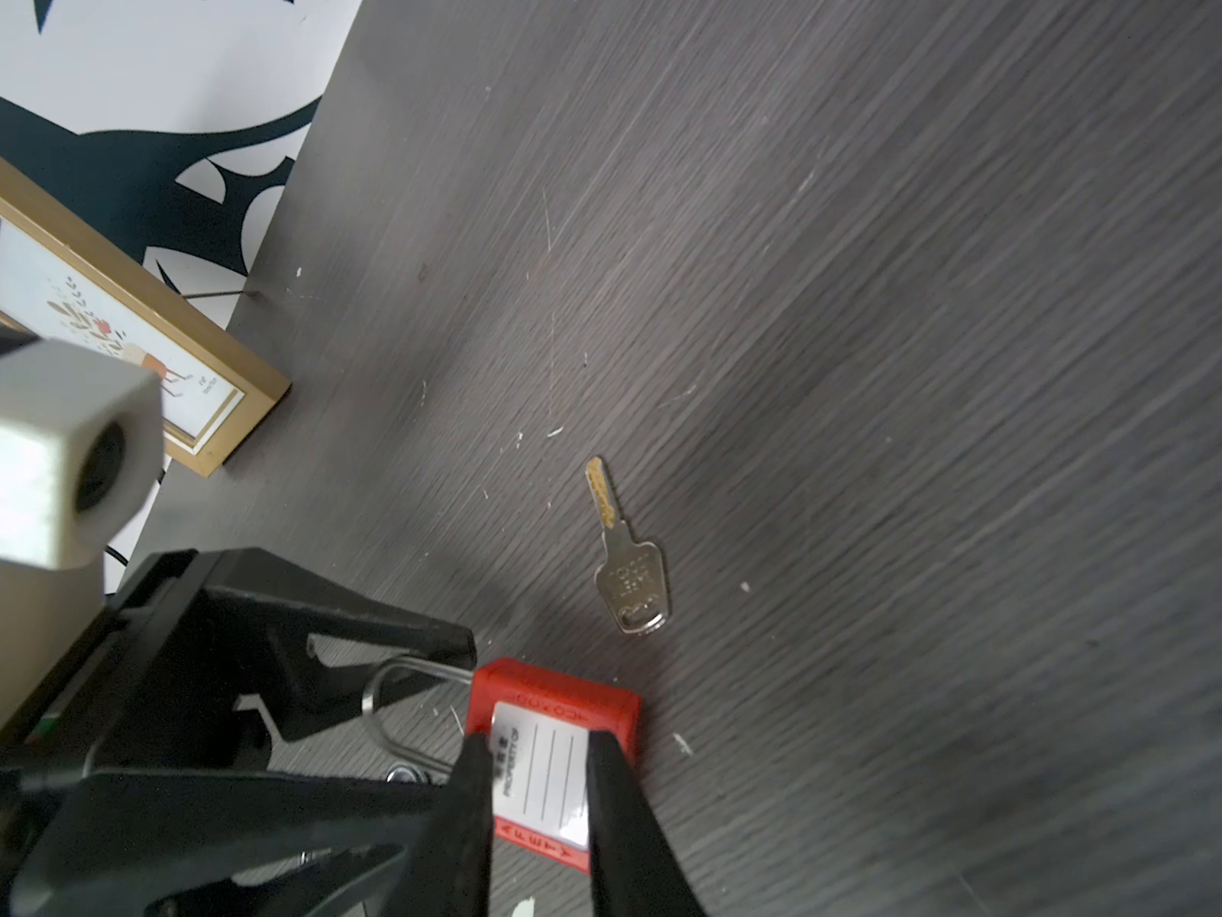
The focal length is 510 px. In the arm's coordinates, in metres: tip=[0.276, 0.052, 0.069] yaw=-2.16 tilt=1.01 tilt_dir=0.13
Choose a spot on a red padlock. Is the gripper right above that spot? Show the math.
Red padlock: pixel (558, 698)
Spot straight below the gripper: (696, 706)
Gap right in the picture ≈ -0.028 m
Gap up in the picture ≈ 0.002 m
Picture right, in the arm's axes = (cos(yaw), sin(yaw)) = (cos(-2.16), sin(-2.16)) = (-0.556, -0.831)
Picture up, in the arm's axes = (-sin(yaw), cos(yaw)) = (0.831, -0.556)
Move = gap right · picture right + gap up · picture up = -0.028 · (-0.556, -0.831) + 0.002 · (0.831, -0.556) = (0.017, 0.022) m
Goal = tip + move = (0.276, 0.052) + (0.017, 0.022) = (0.293, 0.074) m
Length of the move = √(0.017² + 0.022²) = 0.028 m
Lined up (within 0.02 m)? 0.028 ≥ 0.02, so no
